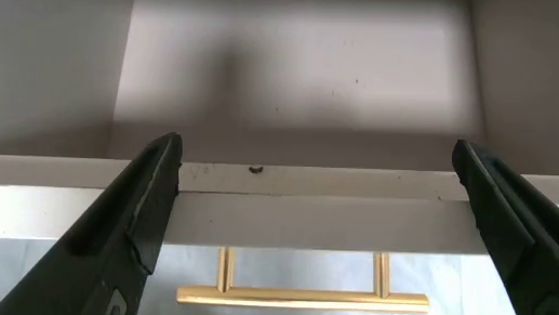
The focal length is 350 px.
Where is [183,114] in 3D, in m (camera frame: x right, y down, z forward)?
(-0.077, -0.035, 0.289)

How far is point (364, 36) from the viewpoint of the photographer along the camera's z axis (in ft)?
1.033

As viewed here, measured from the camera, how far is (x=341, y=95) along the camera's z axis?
298 millimetres

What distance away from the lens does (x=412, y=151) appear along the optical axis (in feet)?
0.912

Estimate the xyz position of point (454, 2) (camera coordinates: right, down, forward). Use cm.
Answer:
(16.2, -14.3, 31.9)

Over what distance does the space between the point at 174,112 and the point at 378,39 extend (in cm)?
18.9

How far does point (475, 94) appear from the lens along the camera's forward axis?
289mm

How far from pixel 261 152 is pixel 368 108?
0.097m

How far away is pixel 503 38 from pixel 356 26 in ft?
0.392

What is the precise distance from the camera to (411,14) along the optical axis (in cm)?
31.8

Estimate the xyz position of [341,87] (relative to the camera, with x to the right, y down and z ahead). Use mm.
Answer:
(53, -60, 300)

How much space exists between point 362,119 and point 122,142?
0.195 m

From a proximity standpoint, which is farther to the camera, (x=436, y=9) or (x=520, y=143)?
(x=436, y=9)

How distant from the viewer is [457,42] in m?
0.306

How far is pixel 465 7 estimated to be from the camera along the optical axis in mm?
318

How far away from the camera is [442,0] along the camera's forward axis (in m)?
0.320

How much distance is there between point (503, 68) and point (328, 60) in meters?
0.139

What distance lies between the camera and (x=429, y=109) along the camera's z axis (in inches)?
11.32

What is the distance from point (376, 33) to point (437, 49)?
55 mm
